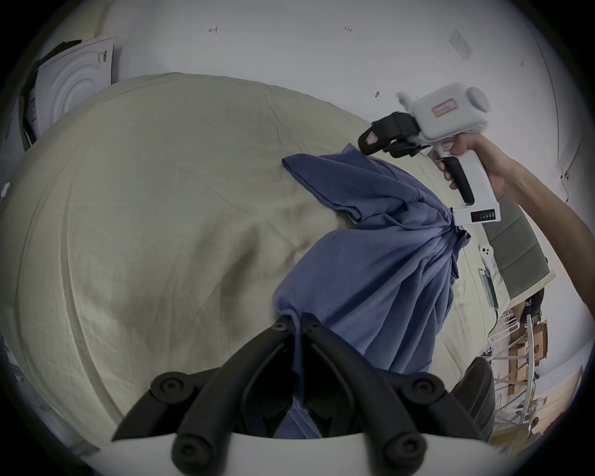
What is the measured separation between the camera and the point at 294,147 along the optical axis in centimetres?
27.4

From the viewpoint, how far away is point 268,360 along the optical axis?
0.209ft

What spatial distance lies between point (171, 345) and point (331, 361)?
0.348ft

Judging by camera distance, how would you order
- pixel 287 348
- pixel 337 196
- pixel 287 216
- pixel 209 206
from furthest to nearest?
pixel 337 196 → pixel 287 216 → pixel 209 206 → pixel 287 348

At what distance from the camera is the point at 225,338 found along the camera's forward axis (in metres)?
0.104

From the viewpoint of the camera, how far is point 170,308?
0.099 metres

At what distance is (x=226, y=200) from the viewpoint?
16.7cm

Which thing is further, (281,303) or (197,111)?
(197,111)

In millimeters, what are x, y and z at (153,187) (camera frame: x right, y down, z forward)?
(-152, -54, 141)

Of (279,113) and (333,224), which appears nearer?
(333,224)

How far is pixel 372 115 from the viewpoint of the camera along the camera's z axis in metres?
0.884

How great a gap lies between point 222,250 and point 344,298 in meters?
0.111

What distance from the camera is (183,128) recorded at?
0.690ft

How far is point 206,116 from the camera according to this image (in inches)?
9.80

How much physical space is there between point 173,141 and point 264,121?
18.8 centimetres

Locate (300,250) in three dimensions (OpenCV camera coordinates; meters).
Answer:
(0.002, 0.011, 0.168)

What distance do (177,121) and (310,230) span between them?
0.983 ft

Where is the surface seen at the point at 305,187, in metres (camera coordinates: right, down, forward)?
(0.010, -0.066, 0.221)

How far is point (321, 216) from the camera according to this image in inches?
8.03

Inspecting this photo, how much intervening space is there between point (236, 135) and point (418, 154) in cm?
106.8

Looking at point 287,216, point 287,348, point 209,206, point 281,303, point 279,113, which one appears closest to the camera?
point 287,348

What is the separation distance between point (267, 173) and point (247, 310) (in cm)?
16.4
